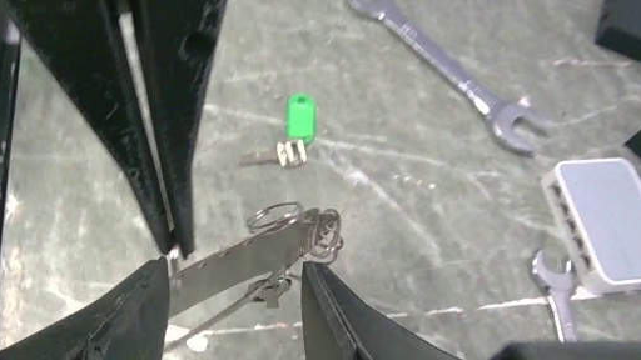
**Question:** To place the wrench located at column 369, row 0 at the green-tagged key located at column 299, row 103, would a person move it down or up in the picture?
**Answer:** Down

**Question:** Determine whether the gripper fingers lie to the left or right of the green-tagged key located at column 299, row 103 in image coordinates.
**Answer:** Left

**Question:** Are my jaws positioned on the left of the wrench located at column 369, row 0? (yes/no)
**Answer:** Yes

